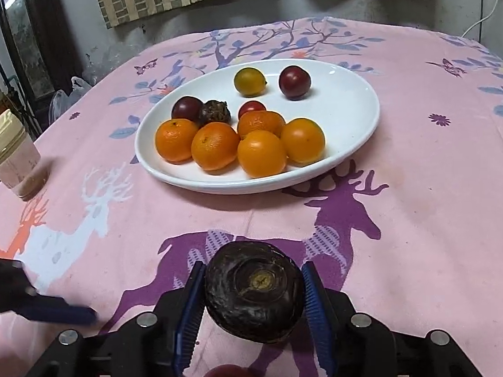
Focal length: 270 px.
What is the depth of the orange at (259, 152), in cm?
20.1
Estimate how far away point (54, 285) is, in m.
0.196
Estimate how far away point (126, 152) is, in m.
0.312
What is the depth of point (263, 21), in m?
0.934
